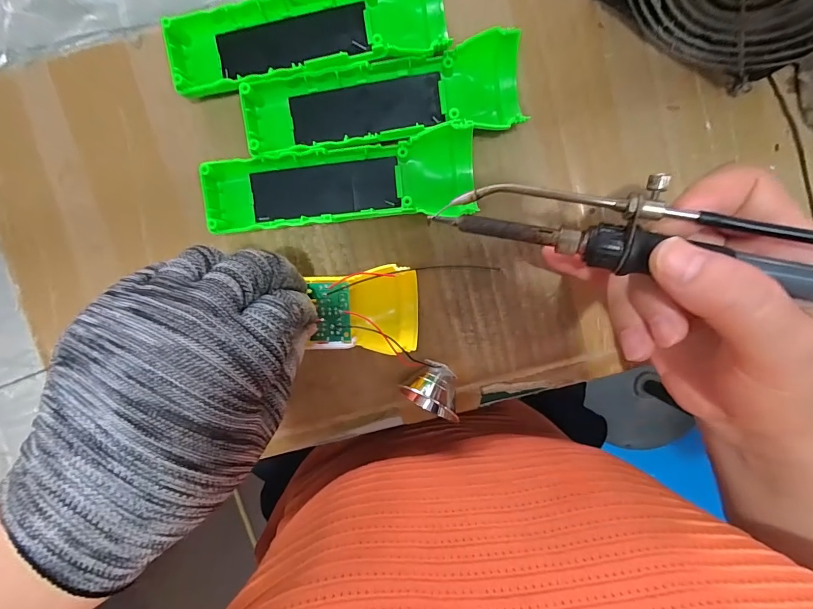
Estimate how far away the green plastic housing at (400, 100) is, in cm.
23.1
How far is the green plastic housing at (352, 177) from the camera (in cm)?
23.5
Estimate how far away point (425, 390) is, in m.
0.23
